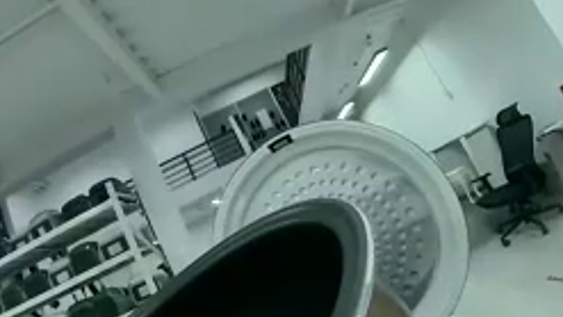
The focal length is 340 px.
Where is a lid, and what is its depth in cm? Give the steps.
Pixel: (363, 179)
Opposite edges: (245, 158), (467, 259)
Apparent size = √((467 − 245)² + (259 − 158)²) = 244 px
Real size ≈ 25.9 cm
Depth = focal length × real size / apparent size = 340 × 25.9 / 244 = 36.1 cm
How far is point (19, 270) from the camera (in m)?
2.603
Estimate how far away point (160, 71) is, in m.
3.098
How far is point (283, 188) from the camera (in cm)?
37.9
